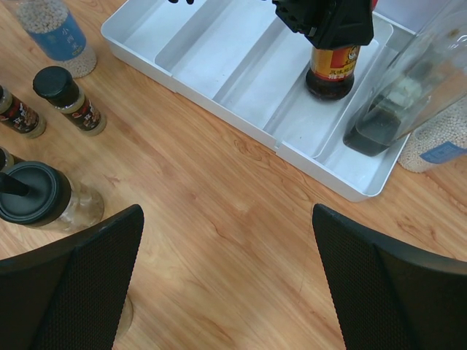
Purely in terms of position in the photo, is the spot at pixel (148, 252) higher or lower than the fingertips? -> lower
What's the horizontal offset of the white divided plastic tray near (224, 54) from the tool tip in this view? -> 0.9 centimeters left
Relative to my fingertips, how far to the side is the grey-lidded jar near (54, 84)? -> 18.9 centimeters left
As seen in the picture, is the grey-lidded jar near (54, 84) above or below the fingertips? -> above
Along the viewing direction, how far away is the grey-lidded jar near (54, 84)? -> 30.2 centimeters
